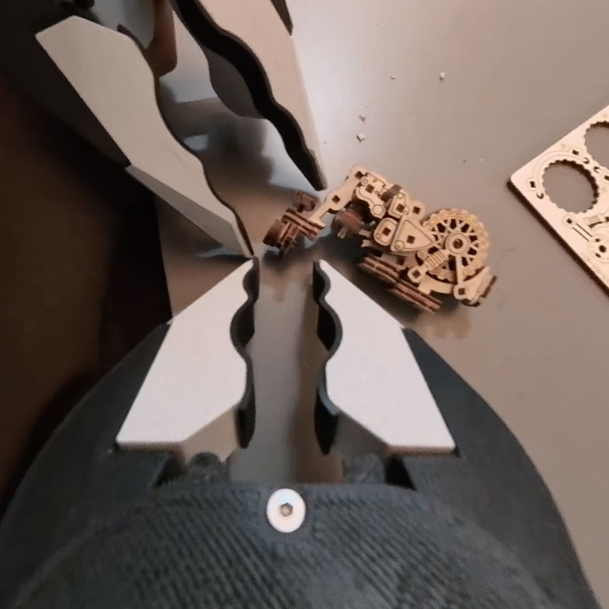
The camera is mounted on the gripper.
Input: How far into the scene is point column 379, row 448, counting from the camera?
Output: Point column 379, row 448 has a depth from the camera of 2.6in.
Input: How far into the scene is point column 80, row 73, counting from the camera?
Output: Point column 80, row 73 has a depth from the camera of 3.6in.
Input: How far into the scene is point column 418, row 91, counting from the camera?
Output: Point column 418, row 91 has a depth from the camera of 7.5in.
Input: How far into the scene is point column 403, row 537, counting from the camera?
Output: Point column 403, row 537 has a depth from the camera of 2.0in.
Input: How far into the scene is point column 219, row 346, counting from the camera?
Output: Point column 219, row 346 has a depth from the camera of 3.4in.
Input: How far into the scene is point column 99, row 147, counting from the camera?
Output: Point column 99, row 147 has a depth from the camera of 4.0in.
